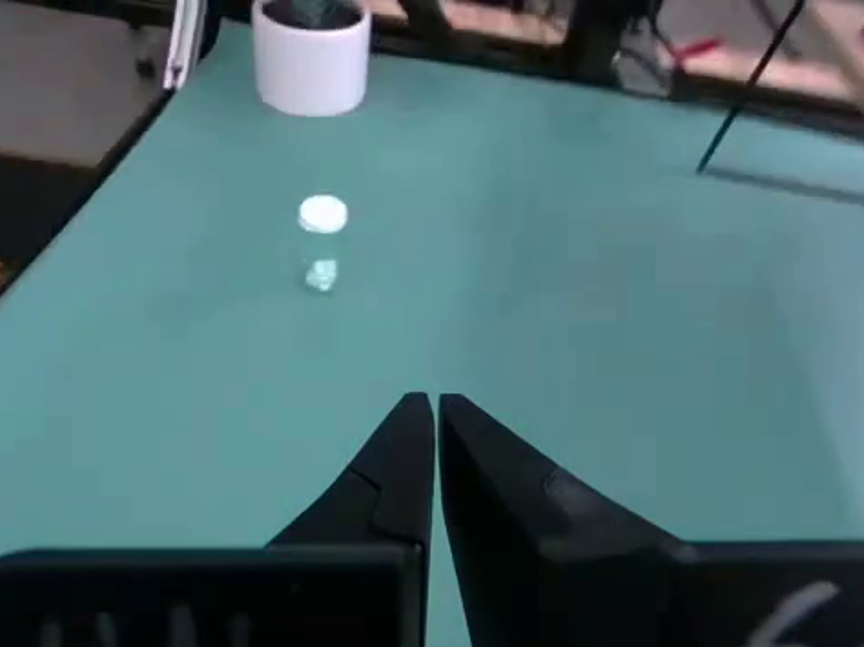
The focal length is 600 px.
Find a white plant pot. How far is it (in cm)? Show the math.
Pixel: (310, 61)
Edge pixels: (255, 56), (368, 63)
Apparent span = √((368 - 255)² + (63 - 56)²) = 113 px
True span ≈ 9.4 cm
Depth = focal length · true span / apparent span = 600 · 9.4 / 113 = 49.9 cm
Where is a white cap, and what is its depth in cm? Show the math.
Pixel: (323, 208)
Edge pixels: (299, 214), (347, 214)
Apparent span = 347 - 299 = 48 px
True span ≈ 2.7 cm
Depth = focal length · true span / apparent span = 600 · 2.7 / 48 = 33.8 cm
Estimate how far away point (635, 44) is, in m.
0.57
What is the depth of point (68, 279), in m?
0.37
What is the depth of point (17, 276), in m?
0.36
